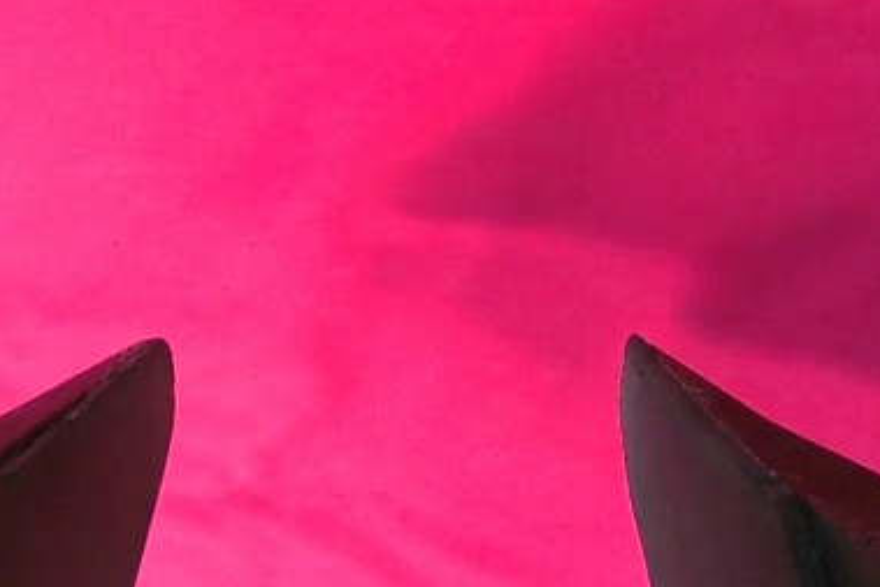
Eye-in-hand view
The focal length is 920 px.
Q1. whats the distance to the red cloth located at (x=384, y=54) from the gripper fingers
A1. About 2.1 inches from the red cloth located at (x=384, y=54).

